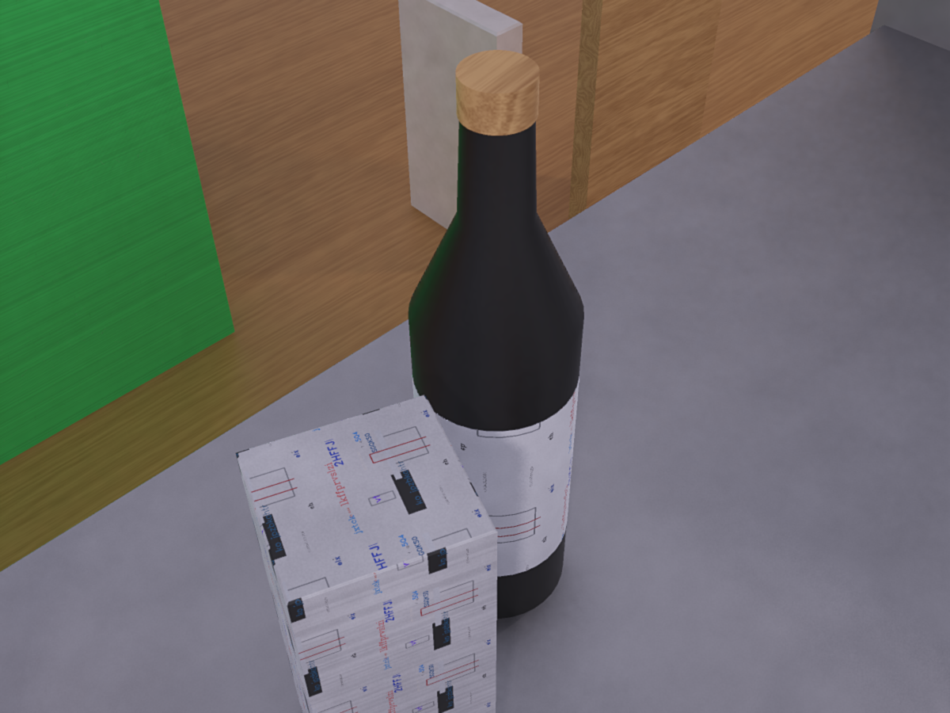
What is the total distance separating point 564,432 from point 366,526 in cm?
14.3

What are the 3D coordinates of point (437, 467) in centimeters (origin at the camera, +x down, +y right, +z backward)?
(4.0, -1.4, -38.9)

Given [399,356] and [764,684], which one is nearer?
[764,684]

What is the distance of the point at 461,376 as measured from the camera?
44.3cm

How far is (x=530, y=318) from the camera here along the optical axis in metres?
0.43

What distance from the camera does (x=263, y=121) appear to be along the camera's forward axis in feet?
8.07

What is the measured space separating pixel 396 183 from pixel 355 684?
6.413ft

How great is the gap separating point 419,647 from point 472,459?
0.10 metres

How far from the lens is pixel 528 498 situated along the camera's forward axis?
50.1 cm

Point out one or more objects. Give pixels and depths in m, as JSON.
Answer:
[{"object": "box", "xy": [378, 564], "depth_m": 0.359}]

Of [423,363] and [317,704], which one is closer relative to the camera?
[317,704]

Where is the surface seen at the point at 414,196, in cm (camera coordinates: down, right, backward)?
(-32.6, -12.4, -220.1)

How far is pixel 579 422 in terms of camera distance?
0.67 meters

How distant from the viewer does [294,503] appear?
14.87 inches

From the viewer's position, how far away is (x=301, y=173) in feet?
7.60

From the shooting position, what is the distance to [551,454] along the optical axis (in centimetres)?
48.8

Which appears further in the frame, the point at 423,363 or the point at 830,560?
the point at 830,560

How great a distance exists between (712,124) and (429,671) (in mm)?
2193
